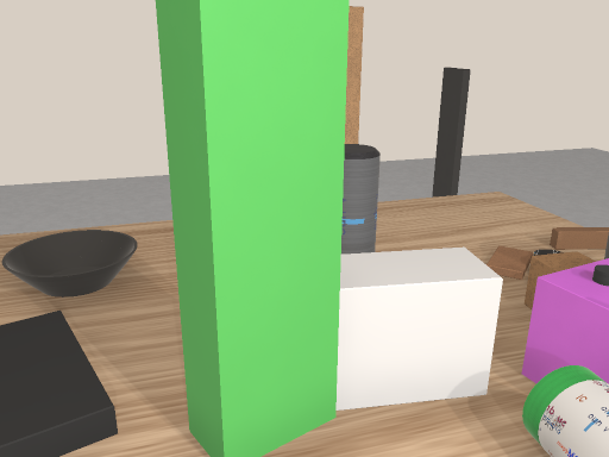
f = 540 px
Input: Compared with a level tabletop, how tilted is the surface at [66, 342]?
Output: 0°
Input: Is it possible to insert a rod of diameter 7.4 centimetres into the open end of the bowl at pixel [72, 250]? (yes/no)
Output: Yes
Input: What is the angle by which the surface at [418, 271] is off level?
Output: 0°
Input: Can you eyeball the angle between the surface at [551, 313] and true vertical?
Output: 0°
